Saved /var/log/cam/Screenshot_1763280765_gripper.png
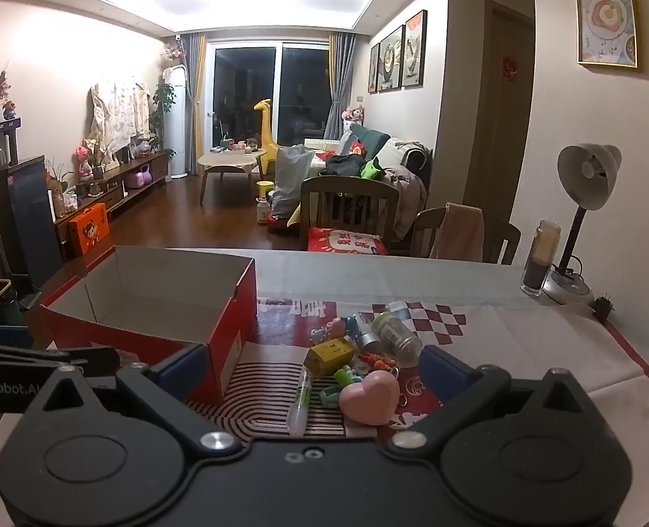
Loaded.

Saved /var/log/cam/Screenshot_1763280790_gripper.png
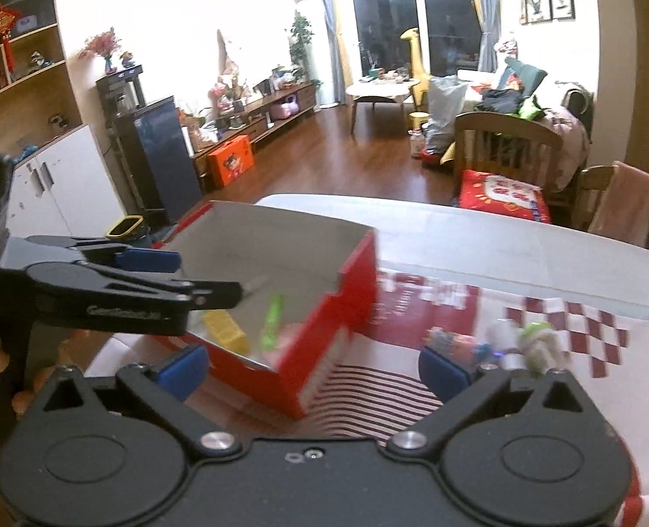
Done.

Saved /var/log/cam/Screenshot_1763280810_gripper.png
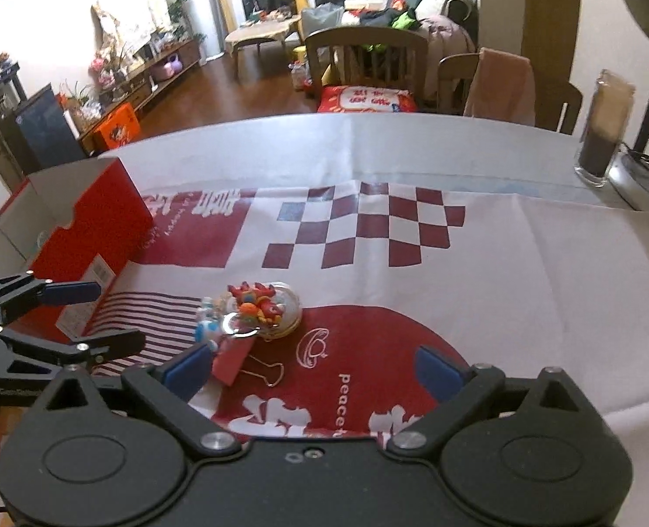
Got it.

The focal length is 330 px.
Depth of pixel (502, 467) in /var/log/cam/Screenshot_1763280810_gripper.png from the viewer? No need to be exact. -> About 4 centimetres.
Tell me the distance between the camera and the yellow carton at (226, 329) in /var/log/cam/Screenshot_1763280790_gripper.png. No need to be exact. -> About 37 centimetres.
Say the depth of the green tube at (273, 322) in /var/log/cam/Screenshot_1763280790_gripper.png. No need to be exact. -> About 37 centimetres.
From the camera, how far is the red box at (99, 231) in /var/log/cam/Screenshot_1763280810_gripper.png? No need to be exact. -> About 30 centimetres.
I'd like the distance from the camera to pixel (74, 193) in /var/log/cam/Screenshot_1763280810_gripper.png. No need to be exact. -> About 38 centimetres.
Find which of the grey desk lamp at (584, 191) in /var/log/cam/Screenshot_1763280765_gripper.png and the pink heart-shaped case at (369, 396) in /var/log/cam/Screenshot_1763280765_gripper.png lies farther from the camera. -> The grey desk lamp.
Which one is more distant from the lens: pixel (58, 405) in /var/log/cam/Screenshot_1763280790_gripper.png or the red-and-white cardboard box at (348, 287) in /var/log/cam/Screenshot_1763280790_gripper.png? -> The red-and-white cardboard box at (348, 287) in /var/log/cam/Screenshot_1763280790_gripper.png.
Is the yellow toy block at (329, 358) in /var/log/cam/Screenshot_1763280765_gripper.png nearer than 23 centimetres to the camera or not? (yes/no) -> No.
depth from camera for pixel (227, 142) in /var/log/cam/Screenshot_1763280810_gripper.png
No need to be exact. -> About 50 centimetres.
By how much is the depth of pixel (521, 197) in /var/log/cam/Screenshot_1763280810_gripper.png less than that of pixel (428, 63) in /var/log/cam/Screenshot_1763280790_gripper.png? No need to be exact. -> 354 centimetres.
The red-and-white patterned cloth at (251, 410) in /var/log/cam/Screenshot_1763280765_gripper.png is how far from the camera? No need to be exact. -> About 36 centimetres.
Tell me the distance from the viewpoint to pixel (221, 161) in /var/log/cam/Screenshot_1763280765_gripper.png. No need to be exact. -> About 333 centimetres.
